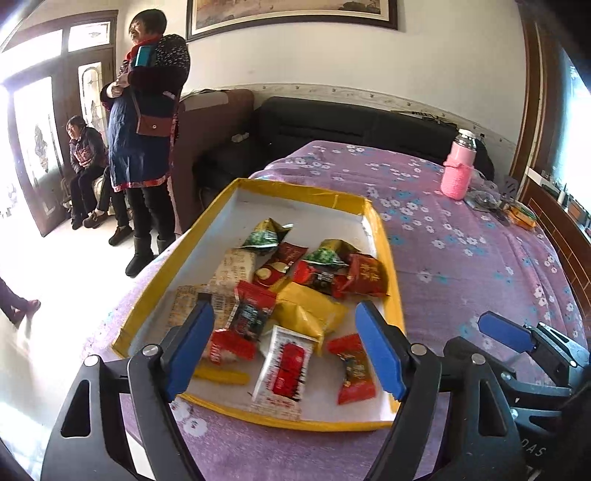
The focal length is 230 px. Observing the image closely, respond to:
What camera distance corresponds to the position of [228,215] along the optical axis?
1.083ft

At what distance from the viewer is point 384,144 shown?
1.336 meters

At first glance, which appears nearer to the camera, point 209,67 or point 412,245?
point 412,245

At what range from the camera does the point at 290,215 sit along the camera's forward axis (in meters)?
0.346

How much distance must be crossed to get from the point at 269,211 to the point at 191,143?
1.133 m

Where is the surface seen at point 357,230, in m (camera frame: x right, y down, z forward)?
(0.110, -0.018, 0.334)

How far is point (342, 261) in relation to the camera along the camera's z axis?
253 millimetres

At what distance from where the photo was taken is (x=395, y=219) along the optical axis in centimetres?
37.0

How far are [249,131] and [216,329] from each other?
1.743 metres

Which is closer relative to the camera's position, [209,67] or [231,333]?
[231,333]

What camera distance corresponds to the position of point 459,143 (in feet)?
1.280

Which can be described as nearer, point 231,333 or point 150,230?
point 231,333

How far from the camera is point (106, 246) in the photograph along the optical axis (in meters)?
1.392

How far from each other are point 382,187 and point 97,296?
1.565 m

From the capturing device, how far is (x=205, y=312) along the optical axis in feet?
0.336

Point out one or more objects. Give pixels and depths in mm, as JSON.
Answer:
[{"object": "pink bottle", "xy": [460, 166], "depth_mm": 406}, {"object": "red-black packet", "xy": [251, 318], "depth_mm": 173}, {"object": "small red packet", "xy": [354, 370], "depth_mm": 158}, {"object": "dark sofa", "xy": [332, 122], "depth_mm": 1406}, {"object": "person", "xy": [147, 140], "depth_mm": 780}, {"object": "yellow-rimmed white box", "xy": [384, 236], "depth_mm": 260}]

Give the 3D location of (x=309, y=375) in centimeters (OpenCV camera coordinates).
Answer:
(2.1, 11.0, 16.6)

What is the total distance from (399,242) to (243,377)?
0.285m
